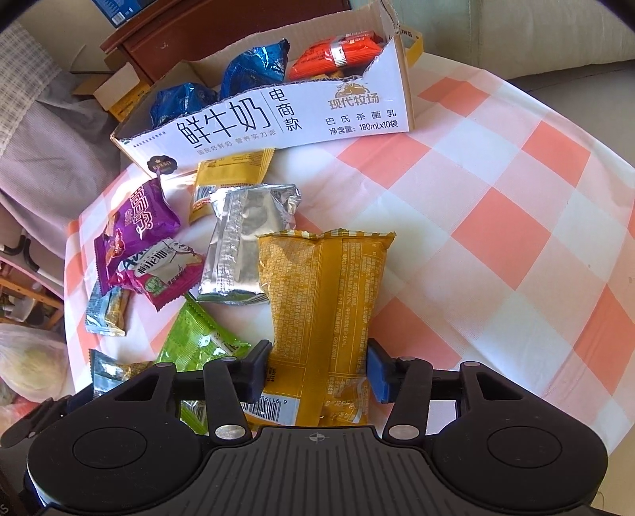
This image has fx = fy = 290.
**Question:** The surface at (213, 163) is how far from the camera? Answer in a sentence.
**Answer:** I'd say 24.0 cm.

**Question:** Determine the distance from the surface at (419, 332) to the surface at (462, 99). Answer in a sentence.
**Answer:** They're about 21.9 cm apart.

**Question:** Are the camera and the surface at (331, 418) more than 20 cm apart? (yes/no)
**Answer:** no

**Question:** What's the depth to the surface at (419, 332)? Tell me briefly.
**Answer:** Around 16.4 cm.

